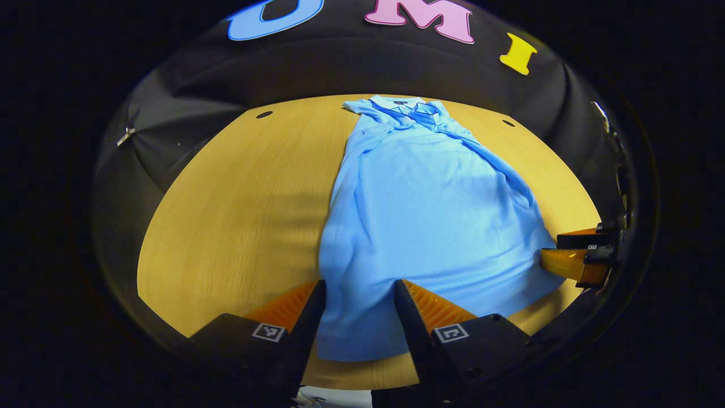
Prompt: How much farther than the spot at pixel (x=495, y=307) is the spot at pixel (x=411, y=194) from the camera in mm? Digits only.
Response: 92

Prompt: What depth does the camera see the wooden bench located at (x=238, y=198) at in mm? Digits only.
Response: 213

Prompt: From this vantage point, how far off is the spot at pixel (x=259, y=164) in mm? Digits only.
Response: 262

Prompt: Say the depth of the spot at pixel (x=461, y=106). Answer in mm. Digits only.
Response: 499

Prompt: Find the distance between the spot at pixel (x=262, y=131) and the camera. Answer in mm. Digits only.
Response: 350

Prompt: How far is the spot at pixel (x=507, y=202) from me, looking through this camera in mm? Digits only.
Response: 199

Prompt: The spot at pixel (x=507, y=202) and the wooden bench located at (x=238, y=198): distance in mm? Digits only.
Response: 375

